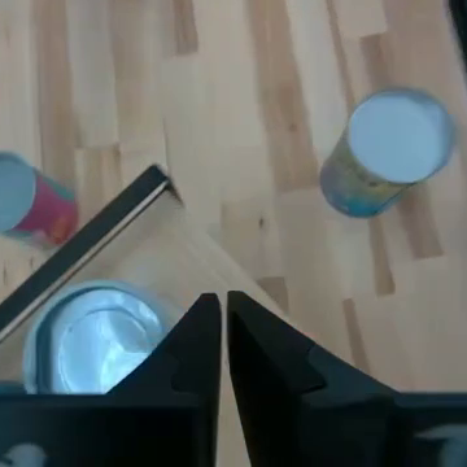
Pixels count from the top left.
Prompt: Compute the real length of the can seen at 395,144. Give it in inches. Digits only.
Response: 4.3

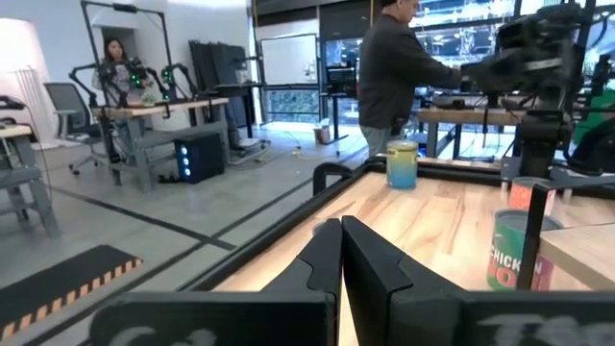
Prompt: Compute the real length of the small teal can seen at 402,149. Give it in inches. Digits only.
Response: 4.2

